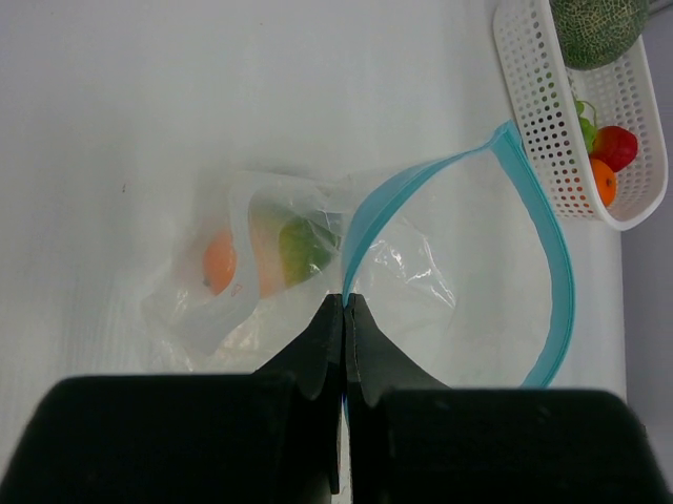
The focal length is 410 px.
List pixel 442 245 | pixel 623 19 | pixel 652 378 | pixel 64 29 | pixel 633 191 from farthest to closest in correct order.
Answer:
1. pixel 652 378
2. pixel 633 191
3. pixel 623 19
4. pixel 442 245
5. pixel 64 29

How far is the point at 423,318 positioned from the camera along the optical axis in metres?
0.431

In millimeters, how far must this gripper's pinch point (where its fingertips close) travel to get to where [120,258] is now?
204

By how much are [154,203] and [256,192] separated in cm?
7.8

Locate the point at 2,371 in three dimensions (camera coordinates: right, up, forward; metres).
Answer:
(-0.204, -0.071, 0.244)

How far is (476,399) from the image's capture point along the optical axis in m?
0.033

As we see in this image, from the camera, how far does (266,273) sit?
0.335m

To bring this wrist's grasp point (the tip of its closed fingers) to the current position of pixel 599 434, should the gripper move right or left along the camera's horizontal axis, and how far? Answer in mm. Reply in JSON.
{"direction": "right", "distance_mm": 19}

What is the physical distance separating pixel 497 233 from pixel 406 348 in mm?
198

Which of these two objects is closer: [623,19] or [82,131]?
[82,131]

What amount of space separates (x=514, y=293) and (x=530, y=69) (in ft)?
0.897

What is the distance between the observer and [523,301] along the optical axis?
0.527m

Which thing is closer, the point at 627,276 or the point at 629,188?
the point at 629,188

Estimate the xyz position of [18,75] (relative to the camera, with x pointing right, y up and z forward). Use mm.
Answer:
(-205, 113, 258)

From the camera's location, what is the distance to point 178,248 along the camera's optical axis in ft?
0.996

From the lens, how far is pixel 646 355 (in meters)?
0.676

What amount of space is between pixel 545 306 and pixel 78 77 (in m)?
0.566

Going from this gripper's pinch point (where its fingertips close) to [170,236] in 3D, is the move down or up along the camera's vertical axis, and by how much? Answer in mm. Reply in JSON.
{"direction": "up", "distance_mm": 31}

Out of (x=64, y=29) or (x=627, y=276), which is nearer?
(x=64, y=29)

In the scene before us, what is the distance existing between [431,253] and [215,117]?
25.4cm

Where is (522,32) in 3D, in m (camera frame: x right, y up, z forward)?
(0.214, 0.262, 0.482)

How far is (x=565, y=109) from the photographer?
46.5 centimetres

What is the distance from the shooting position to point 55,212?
26.3cm

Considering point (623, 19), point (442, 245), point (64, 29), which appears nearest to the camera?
point (64, 29)

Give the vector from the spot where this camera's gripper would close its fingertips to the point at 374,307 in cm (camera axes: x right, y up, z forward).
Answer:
(3.1, -3.3, 24.6)

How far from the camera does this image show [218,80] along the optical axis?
1.076 feet
